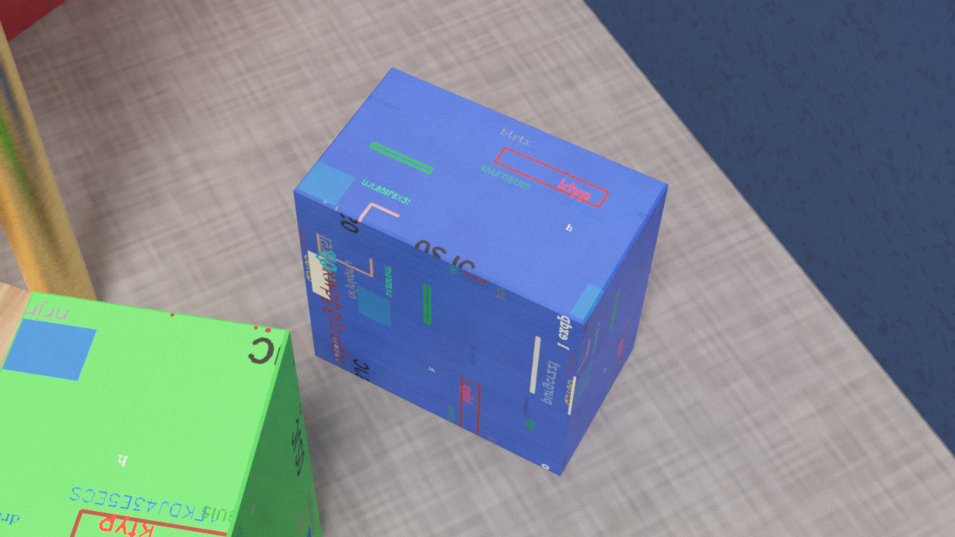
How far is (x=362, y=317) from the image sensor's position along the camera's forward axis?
1.429 ft

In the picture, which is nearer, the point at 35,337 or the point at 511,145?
the point at 35,337

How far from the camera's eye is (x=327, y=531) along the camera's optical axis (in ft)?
1.43

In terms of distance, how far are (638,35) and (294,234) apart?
340 millimetres

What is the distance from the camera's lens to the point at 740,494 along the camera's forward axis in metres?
0.45

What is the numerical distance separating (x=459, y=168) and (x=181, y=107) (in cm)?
17.1

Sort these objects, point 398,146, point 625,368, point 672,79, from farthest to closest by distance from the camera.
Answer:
point 672,79
point 625,368
point 398,146

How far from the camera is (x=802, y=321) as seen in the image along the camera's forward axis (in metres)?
0.49

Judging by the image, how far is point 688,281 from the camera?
1.621 ft

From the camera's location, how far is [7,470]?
0.31 meters

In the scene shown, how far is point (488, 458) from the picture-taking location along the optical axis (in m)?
0.45

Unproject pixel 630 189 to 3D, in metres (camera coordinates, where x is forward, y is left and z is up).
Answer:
(0.402, -0.043, 0.022)

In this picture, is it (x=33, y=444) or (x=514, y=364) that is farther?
(x=514, y=364)

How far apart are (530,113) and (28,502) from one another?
0.28 meters

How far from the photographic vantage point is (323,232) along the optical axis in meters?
0.41

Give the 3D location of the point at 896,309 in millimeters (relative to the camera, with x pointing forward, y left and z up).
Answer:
(656, -194, -19)

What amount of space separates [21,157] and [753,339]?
0.24m
